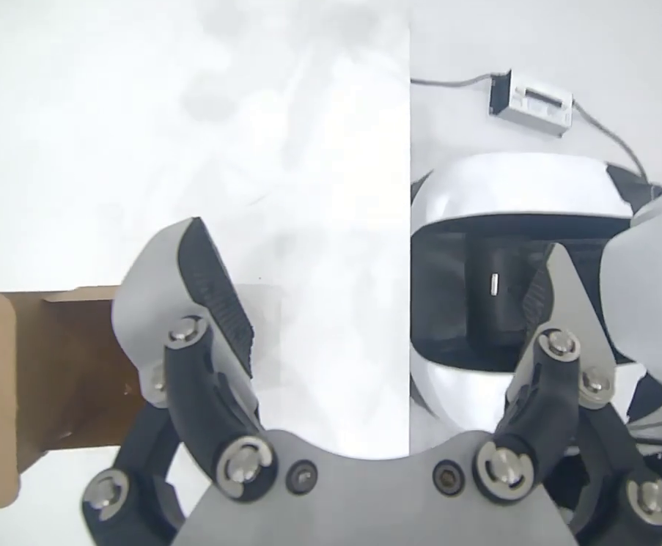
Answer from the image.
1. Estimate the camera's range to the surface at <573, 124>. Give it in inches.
41.8
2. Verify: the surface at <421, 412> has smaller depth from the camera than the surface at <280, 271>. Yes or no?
no
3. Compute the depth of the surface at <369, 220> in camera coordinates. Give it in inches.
13.0
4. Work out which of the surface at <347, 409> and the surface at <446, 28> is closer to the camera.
surface at <347, 409>
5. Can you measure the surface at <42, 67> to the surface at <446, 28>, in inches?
46.4
